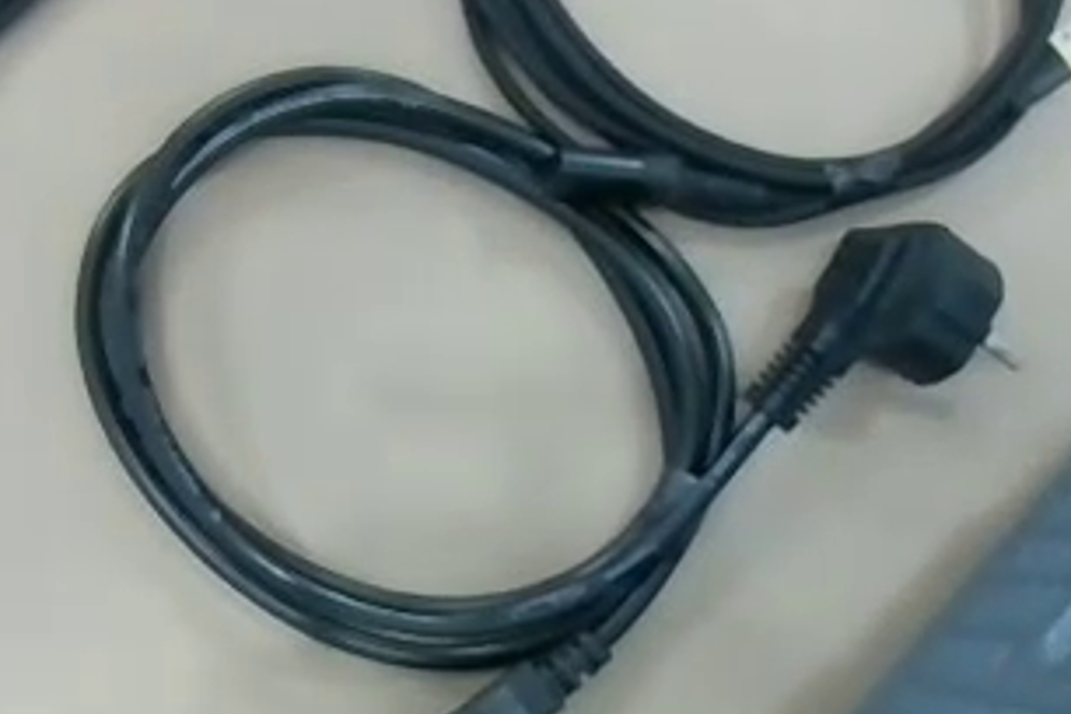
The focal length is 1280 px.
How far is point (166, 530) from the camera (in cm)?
30.6
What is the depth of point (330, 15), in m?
0.313
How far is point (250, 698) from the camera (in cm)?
30.7
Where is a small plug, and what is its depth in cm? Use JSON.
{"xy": [904, 302], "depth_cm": 29.5}
